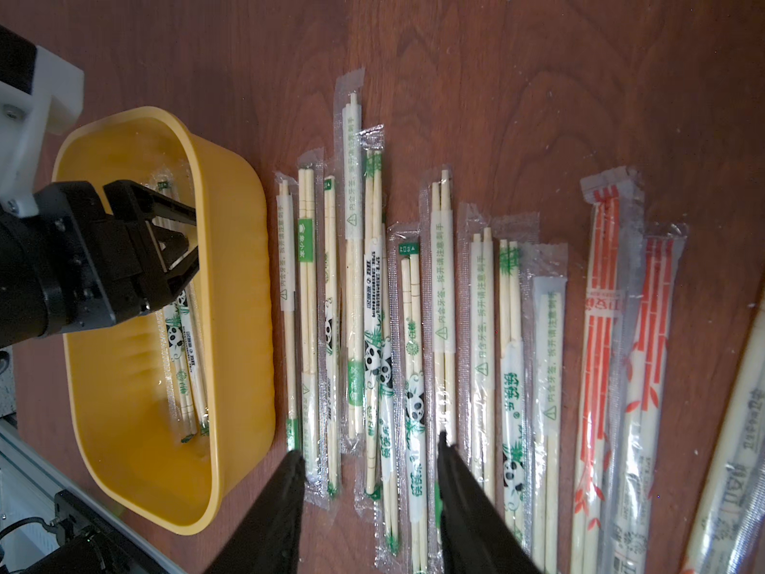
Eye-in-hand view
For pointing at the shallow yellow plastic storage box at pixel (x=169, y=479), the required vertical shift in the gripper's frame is down.
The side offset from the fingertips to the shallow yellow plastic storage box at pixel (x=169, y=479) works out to 15.8cm to the left.
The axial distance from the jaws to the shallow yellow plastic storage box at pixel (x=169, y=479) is 9.4cm.
